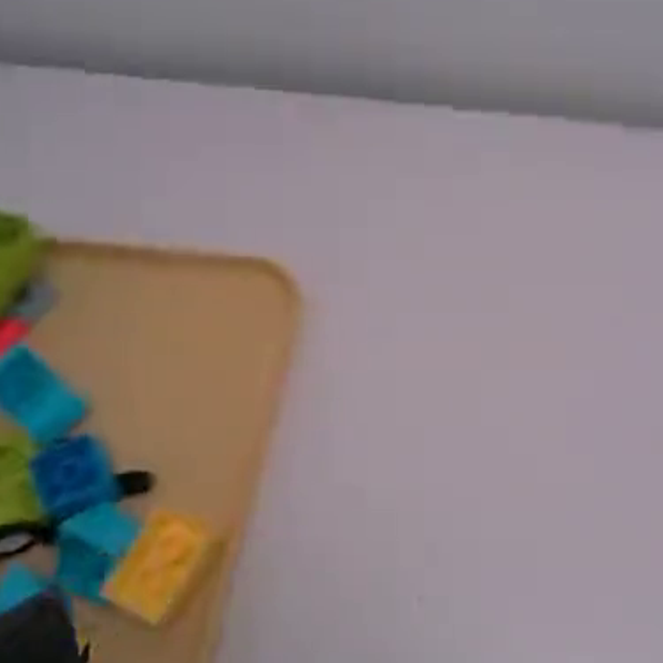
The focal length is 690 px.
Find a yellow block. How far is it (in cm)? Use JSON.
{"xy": [160, 570], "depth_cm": 31.8}
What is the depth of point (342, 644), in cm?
32.4
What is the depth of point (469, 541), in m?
0.35
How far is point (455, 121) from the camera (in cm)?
49.7
